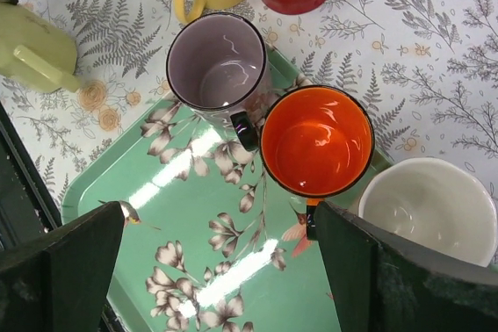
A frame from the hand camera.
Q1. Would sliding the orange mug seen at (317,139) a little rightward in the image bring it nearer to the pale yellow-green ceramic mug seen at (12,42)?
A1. No.

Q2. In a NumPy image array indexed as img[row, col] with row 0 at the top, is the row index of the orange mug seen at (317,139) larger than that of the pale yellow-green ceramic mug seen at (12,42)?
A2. Yes.

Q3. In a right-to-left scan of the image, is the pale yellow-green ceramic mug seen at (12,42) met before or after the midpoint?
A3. After.

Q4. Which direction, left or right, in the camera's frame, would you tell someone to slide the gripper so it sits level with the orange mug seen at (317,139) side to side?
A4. Right.

